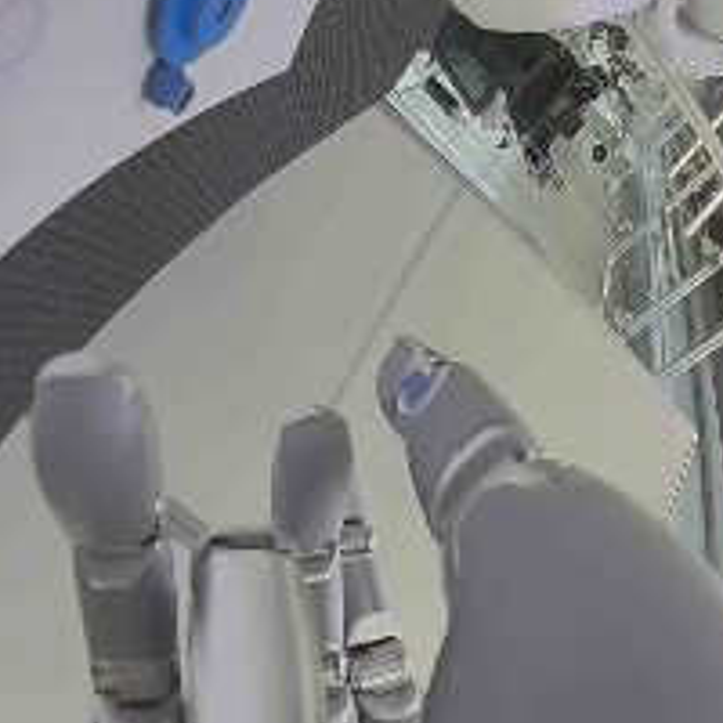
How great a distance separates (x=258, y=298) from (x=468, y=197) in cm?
62.8

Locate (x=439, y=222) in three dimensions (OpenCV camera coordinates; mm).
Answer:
(216, -332, 1445)

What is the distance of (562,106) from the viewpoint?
6.178ft

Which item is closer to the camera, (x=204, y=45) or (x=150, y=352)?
(x=204, y=45)

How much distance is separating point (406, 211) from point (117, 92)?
128.3 cm

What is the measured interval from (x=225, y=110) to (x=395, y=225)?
113.1 cm

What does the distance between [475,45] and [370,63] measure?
4.819ft

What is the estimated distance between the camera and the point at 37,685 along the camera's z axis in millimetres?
816

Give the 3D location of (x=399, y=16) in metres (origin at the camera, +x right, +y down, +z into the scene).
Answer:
(0.028, -0.318, 0.534)

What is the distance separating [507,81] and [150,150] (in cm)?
181.3

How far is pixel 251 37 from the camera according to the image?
30.7 cm

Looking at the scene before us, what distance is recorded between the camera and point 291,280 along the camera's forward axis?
1.352m

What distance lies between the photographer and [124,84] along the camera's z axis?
22.6 centimetres

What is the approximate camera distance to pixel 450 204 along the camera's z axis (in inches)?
56.75

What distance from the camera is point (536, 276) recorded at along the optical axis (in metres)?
1.442

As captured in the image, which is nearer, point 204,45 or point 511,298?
point 204,45

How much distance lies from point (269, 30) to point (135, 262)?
16.1 centimetres

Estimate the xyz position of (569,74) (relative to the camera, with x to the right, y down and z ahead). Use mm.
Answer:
(753, -963, 1783)

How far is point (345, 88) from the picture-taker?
22.12 inches

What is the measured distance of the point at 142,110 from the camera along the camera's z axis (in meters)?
0.251
